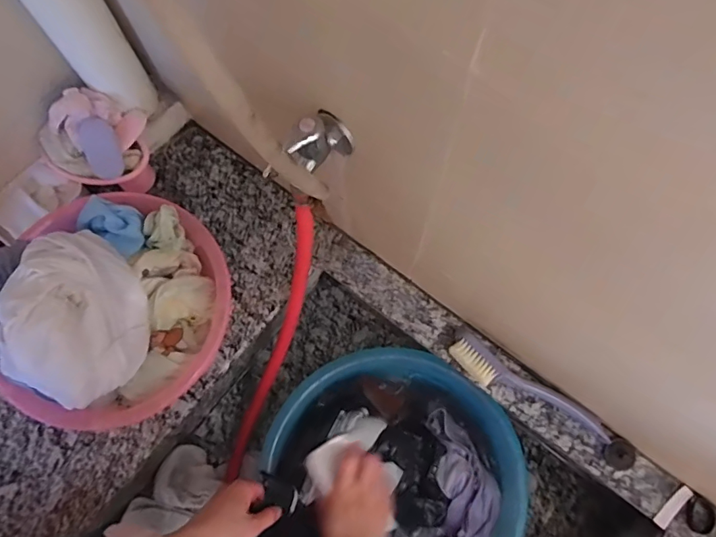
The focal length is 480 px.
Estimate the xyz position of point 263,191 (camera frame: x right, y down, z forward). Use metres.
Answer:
(-0.140, -0.112, 0.718)

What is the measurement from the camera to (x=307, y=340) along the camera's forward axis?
2.668ft

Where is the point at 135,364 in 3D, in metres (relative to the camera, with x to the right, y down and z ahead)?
(-0.246, 0.107, 0.530)

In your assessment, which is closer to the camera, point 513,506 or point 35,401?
point 35,401

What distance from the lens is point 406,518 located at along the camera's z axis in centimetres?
65.0

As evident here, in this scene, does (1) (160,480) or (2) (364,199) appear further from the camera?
(1) (160,480)

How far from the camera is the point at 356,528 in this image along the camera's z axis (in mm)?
576

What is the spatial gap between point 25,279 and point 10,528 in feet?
1.088

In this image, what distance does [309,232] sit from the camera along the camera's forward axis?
536 mm

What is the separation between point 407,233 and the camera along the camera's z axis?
62.7cm

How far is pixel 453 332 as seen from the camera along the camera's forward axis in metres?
0.644

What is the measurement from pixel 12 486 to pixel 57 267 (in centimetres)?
31.0

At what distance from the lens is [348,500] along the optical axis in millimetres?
598

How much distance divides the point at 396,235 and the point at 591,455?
368 mm

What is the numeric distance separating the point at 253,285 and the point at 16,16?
0.436 metres

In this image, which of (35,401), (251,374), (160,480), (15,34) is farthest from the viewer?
(251,374)

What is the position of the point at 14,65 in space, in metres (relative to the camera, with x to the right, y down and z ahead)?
(-0.444, -0.263, 0.638)

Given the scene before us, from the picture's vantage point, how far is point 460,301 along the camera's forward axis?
65.3 centimetres

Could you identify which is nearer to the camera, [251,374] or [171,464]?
[171,464]

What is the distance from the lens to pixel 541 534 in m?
0.713

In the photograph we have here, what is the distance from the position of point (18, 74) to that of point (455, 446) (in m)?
0.774

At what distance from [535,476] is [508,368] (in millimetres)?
238

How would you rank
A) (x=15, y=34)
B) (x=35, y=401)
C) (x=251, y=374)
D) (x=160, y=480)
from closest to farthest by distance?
1. (x=35, y=401)
2. (x=15, y=34)
3. (x=160, y=480)
4. (x=251, y=374)
